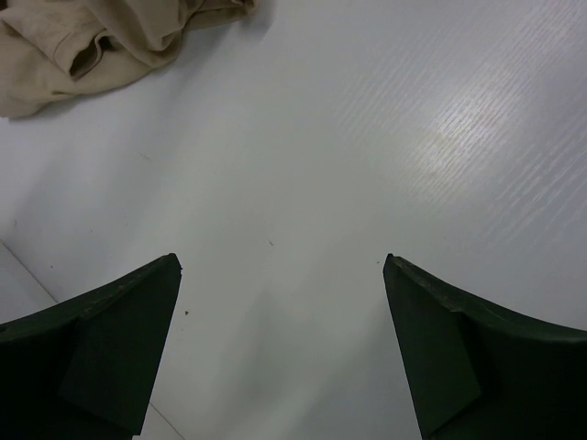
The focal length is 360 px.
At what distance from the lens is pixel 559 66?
19.5 centimetres

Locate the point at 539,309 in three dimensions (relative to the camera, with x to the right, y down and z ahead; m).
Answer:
(0.132, 0.048, 0.193)

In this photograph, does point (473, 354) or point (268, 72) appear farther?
point (268, 72)

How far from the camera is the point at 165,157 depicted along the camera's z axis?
0.288 metres

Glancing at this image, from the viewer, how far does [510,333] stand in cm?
6.7

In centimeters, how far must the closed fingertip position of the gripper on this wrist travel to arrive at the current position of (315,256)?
9.2

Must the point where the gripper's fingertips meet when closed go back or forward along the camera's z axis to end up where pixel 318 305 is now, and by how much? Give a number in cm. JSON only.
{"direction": "forward", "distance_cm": 8.8}

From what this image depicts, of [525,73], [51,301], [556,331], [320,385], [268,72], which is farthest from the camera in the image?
[51,301]

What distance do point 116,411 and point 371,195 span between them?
0.176m

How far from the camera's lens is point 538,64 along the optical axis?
199 millimetres

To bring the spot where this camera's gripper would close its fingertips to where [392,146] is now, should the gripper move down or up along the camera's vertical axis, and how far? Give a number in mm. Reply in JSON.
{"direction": "up", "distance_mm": 65}

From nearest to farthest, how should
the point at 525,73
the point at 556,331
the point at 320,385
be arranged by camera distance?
the point at 556,331 → the point at 525,73 → the point at 320,385

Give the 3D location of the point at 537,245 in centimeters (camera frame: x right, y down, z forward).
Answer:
(13.2, 1.4, 19.5)

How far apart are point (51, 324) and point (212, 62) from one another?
0.805 ft

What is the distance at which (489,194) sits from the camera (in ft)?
0.671

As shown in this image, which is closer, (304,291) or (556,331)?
(556,331)

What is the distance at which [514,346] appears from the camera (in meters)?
0.062

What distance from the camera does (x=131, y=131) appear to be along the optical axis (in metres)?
0.302

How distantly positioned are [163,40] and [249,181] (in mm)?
126

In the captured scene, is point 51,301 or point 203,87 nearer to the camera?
point 203,87

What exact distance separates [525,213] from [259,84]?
0.192 metres

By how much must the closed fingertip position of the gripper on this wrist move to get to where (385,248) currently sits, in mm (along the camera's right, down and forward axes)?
(62, -1, 74)

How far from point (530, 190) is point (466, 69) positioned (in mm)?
80

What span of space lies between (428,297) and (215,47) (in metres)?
0.255

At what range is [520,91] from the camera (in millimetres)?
201

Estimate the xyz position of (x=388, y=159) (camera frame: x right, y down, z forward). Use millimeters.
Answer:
(57, -39, 226)

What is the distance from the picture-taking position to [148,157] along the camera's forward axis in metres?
0.294
